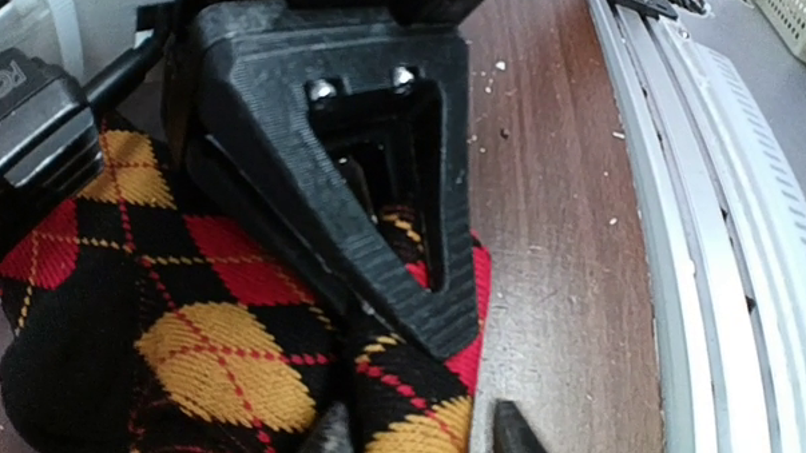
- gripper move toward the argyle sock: Left: 6.4 centimetres, up: 1.4 centimetres, forward: 0.7 centimetres
